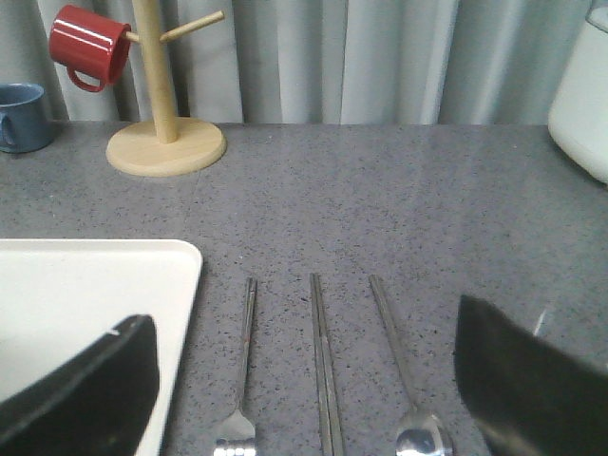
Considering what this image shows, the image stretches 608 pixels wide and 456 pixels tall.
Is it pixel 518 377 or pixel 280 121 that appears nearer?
pixel 518 377

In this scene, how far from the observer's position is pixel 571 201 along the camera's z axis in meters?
0.53

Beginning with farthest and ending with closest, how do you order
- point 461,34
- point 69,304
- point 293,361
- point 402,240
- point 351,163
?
point 461,34 → point 351,163 → point 402,240 → point 69,304 → point 293,361

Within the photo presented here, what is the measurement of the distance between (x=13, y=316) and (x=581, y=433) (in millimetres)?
412

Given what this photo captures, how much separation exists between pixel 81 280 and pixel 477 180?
446 mm

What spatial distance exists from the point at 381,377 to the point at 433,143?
395 millimetres

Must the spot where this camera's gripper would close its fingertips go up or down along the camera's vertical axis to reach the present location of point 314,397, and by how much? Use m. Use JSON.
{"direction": "down", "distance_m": 0.094}

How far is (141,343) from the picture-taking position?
0.344ft

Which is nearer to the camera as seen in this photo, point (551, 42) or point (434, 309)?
point (434, 309)

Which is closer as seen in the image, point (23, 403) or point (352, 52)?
point (23, 403)

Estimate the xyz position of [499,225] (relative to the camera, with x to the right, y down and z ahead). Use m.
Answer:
(0.208, 0.009, 0.495)

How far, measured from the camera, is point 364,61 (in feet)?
2.11

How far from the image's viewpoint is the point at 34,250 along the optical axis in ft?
1.44

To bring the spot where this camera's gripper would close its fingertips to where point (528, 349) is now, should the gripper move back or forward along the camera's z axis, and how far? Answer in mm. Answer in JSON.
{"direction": "back", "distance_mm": 27}

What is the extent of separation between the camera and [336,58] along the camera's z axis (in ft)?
2.14

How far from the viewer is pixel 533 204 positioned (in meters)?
0.53

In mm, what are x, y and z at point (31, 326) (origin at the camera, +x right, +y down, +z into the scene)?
(-211, 86, 370)

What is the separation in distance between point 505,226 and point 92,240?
0.41m

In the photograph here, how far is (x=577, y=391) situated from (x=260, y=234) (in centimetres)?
40.9

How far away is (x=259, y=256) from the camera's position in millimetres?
447

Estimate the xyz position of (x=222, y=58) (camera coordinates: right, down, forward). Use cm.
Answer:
(-10.6, -21.4, 63.4)

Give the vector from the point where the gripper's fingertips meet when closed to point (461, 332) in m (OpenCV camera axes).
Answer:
(0.037, -0.003, 0.000)

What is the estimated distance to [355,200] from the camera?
0.53 meters

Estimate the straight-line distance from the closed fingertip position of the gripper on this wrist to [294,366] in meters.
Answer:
0.24

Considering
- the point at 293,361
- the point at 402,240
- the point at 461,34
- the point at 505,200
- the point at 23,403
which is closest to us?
the point at 23,403

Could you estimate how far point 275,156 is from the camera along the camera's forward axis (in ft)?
2.00

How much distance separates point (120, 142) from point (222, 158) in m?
0.13
